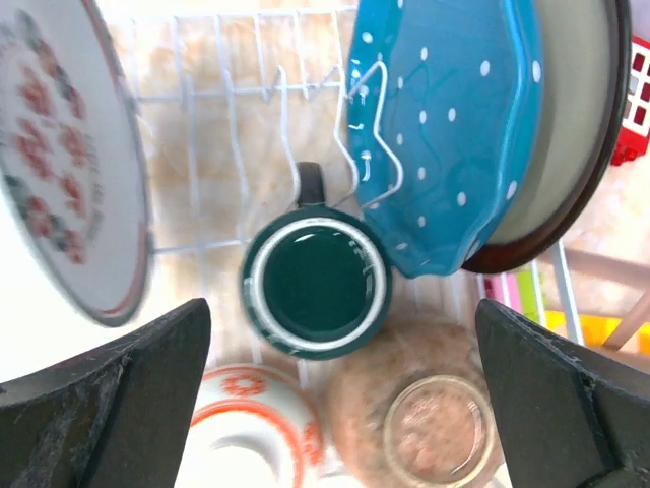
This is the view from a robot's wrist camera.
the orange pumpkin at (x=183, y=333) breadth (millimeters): orange pumpkin not found
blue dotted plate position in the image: (x=443, y=121)
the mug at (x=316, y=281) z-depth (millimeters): 234
